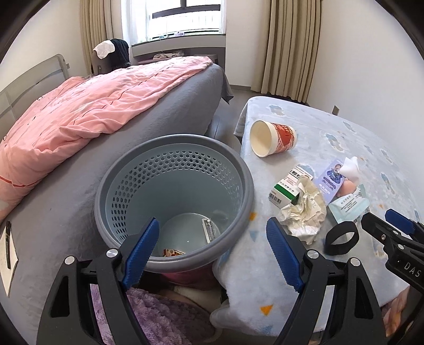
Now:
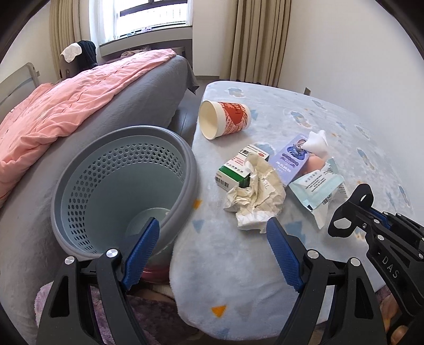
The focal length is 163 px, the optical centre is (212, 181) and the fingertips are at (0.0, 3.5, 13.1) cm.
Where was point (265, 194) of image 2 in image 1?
[312, 212]
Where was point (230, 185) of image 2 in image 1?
[283, 202]
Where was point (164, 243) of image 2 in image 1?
[225, 249]
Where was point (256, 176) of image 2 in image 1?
[307, 197]
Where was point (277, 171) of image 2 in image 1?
[321, 193]
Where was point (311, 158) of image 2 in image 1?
[345, 183]
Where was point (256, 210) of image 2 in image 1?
[304, 225]
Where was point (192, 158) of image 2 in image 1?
[249, 174]
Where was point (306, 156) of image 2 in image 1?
[341, 180]
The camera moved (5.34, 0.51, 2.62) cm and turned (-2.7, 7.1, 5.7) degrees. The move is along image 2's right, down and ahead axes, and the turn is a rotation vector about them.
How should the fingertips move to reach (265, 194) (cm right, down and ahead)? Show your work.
In image 1: (312, 212)
Lens distortion: too large to triangulate
Estimated depth ≈ 17.7 cm
Right of the camera ≈ 5.9 cm
Down from the camera ≈ 1.5 cm
Offset = (right, down, depth) - fingertips = (5.9, 1.5, 17.7) - (0.0, 3.5, 13.1) = (5.9, -2.0, 4.6) cm
If I closed now, would that point be between the fingertips? no
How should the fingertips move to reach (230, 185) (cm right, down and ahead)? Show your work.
In image 1: (283, 202)
Lens distortion: too large to triangulate
Estimated depth ≈ 20.8 cm
Right of the camera = (x - centre x) × depth / focal length = (230 - 212) × 20.8 / 163 = 2.3 cm
Down from the camera = (y - centre y) × depth / focal length = (185 - 181) × 20.8 / 163 = 0.5 cm
Offset = (right, down, depth) - fingertips = (2.3, 0.5, 20.8) - (0.0, 3.5, 13.1) = (2.3, -3.0, 7.7) cm
If I closed now, would that point be between the fingertips? no
